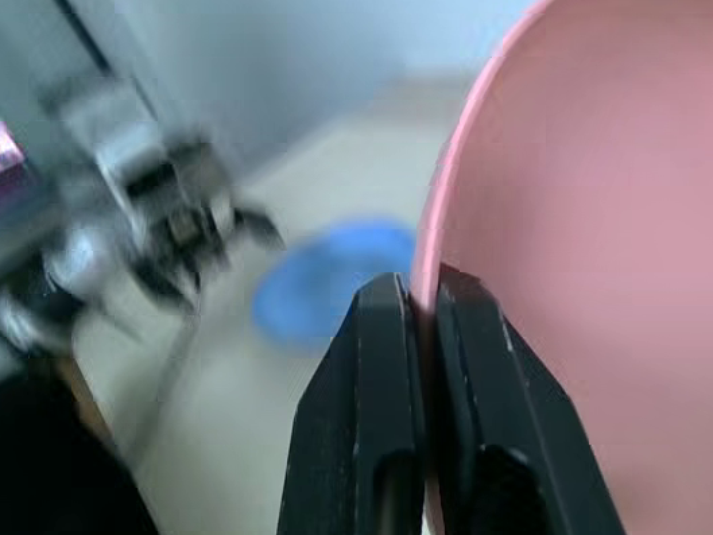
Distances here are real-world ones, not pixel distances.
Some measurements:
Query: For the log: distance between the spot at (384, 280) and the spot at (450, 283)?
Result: 10 mm
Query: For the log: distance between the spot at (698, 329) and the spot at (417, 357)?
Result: 119 mm
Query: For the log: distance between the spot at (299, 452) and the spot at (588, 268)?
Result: 95 mm
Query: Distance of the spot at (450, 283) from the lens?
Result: 82 mm
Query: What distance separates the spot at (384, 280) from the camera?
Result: 84 mm
